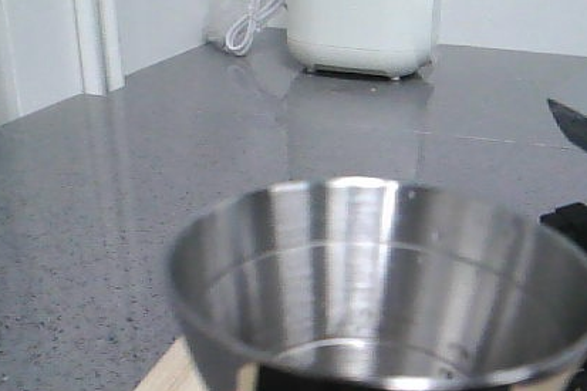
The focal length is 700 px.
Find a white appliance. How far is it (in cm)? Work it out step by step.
Pixel: (367, 12)
Edges: (287, 17), (438, 17)
Apparent size = 438 - 287 = 151 px
Physical size: about 20.6 cm
Depth = focal length * physical size / apparent size = 700 * 20.6 / 151 = 95.5 cm
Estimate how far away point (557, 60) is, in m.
1.199
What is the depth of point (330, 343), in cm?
11.7
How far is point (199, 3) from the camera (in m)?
1.060
